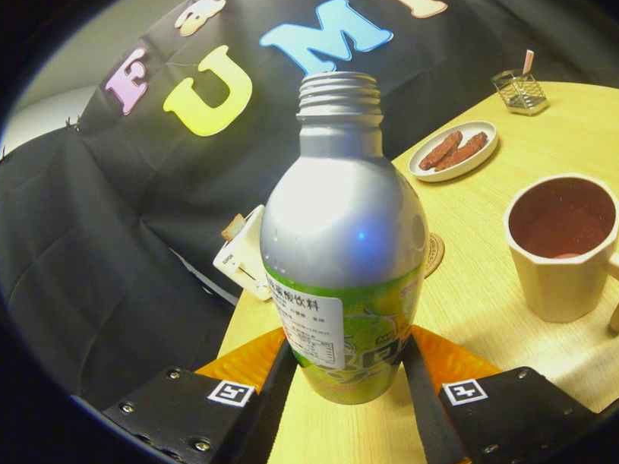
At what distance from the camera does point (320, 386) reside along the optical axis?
0.394 feet

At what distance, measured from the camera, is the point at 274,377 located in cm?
9.0

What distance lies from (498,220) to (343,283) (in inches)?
11.46

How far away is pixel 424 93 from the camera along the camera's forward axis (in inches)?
22.74

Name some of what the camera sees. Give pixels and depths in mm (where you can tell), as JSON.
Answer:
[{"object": "uncapped bottle", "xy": [344, 235], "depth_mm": 70}, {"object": "cup", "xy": [564, 250], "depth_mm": 133}, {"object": "tabletop", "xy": [579, 128]}]

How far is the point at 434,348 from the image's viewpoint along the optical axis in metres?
0.10

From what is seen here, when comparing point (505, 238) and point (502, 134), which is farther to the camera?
point (502, 134)

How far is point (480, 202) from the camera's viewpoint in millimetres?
298

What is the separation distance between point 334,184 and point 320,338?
6.6 centimetres

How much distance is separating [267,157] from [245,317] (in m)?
0.52

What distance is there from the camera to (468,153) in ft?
1.23

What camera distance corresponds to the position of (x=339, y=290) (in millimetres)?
74

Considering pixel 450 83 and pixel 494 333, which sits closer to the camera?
pixel 494 333

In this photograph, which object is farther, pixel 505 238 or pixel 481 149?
pixel 481 149

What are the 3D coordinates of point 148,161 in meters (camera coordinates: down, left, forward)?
(-0.285, 0.606, 0.740)

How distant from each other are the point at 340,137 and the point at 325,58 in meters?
0.73

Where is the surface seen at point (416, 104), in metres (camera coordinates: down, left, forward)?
(-0.440, -0.301, 0.599)

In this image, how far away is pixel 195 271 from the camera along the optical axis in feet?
3.08
